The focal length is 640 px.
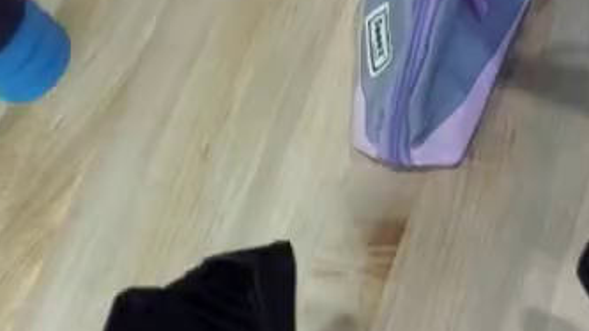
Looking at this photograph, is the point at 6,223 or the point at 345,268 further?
the point at 6,223

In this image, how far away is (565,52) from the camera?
0.410 m

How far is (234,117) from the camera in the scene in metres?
0.449

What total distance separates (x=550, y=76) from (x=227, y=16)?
228 millimetres

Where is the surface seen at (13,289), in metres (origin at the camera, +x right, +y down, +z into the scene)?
(-0.195, 0.086, 0.440)

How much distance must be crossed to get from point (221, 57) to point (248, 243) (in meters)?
0.142

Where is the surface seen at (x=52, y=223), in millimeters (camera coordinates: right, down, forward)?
(-171, 41, 453)

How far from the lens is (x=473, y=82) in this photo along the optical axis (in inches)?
15.03

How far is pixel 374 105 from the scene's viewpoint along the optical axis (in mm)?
376

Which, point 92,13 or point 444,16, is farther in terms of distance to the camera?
point 92,13

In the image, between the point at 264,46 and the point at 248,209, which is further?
the point at 264,46

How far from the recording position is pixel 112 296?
1.381 ft

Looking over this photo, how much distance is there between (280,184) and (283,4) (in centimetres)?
13.8

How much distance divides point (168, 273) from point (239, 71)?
150 mm

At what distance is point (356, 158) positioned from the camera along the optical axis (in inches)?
16.41

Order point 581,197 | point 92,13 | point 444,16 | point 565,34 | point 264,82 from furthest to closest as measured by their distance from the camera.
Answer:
point 92,13 > point 264,82 > point 565,34 > point 581,197 > point 444,16

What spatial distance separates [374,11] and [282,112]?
9.4 cm

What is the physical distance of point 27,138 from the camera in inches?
19.10

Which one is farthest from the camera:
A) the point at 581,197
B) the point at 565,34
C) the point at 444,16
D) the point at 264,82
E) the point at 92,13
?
the point at 92,13

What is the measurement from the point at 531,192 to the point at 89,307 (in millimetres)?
290

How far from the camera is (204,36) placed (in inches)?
18.94

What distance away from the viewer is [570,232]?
36.8cm

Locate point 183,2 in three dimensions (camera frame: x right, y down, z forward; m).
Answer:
(-0.084, -0.122, 0.497)
